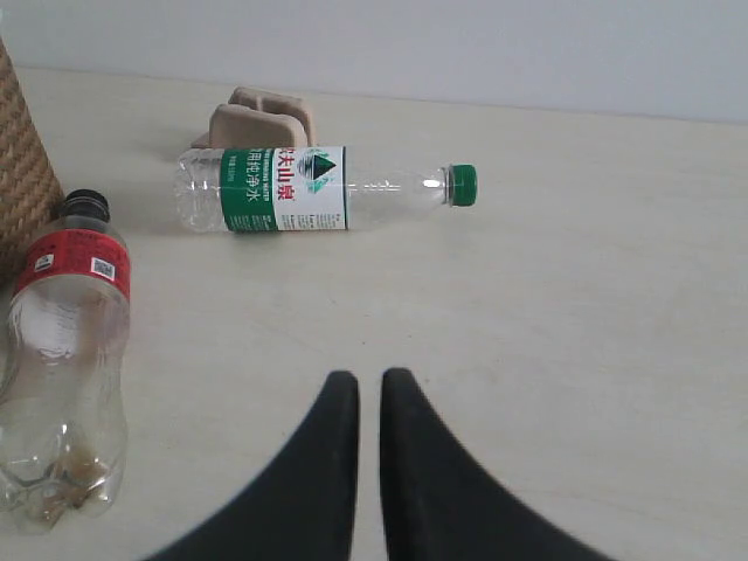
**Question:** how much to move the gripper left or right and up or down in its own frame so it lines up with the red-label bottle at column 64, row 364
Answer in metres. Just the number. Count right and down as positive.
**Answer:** -0.170, 0.099

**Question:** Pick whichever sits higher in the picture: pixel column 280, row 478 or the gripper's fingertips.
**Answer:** the gripper's fingertips

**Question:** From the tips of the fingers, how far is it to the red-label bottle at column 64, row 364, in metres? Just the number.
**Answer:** 0.270

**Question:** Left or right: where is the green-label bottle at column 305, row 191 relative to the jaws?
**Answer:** left

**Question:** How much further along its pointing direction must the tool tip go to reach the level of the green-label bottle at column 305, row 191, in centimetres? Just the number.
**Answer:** 30.9

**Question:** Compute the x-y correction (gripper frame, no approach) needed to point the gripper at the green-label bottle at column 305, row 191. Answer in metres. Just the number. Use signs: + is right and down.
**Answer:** -0.045, 0.030

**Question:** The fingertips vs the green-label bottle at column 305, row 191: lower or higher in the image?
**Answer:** lower

